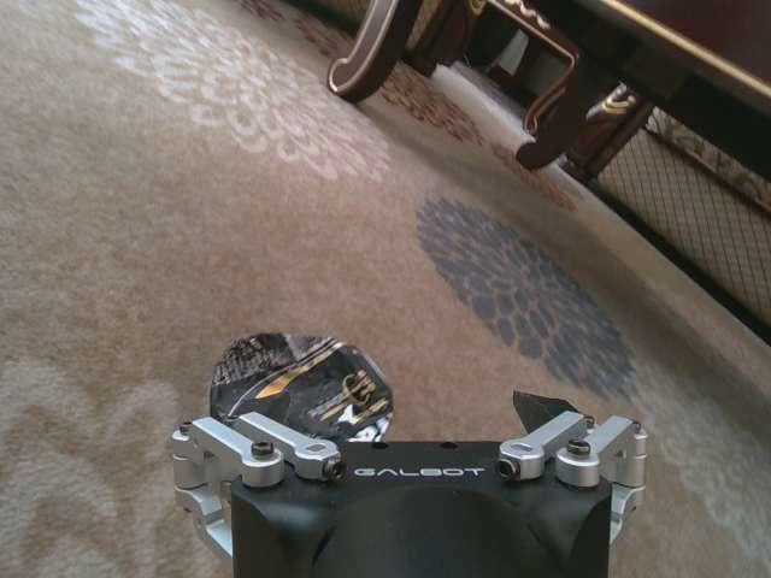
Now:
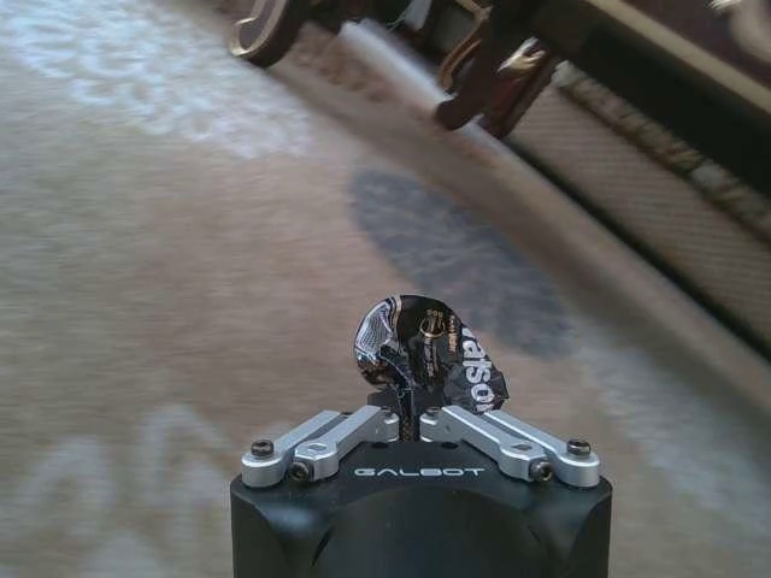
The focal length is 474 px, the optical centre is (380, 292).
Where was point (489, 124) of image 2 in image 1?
[573, 168]
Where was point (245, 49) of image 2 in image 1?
[339, 86]
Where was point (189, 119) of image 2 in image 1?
[280, 142]
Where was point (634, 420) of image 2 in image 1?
[694, 473]
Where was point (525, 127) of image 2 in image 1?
[612, 171]
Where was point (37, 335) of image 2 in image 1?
[137, 298]
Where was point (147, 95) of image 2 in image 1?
[248, 121]
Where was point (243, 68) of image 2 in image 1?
[335, 102]
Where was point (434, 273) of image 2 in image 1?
[491, 299]
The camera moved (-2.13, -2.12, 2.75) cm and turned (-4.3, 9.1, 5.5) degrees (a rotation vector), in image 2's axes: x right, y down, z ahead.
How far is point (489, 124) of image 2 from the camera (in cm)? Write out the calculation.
In image 1: (573, 168)
Lens distortion: small
Without the rotation = (573, 168) rotated by (4.3, -9.1, -5.5) degrees = (480, 122)
Shift in x = 480 - 489 = -9 px, too small to triangulate
Depth by eye ≈ 162.5 cm
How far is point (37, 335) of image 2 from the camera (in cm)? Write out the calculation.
In image 1: (137, 298)
Lens distortion: small
Without the rotation = (137, 298) rotated by (4.3, -9.1, -5.5) degrees = (33, 291)
Shift in y = 291 - 335 = -44 px
Pixels from centre = 291 - 292 = -1 px
Depth = (focal length * move down - pixels from centre * move ahead) / shift = (474 * (-2.12) - (-1) * 2.75) / (-44) = (-1004.88 - (-2.75)) / (-44) = -1002.13 / (-44) = 22.8 cm
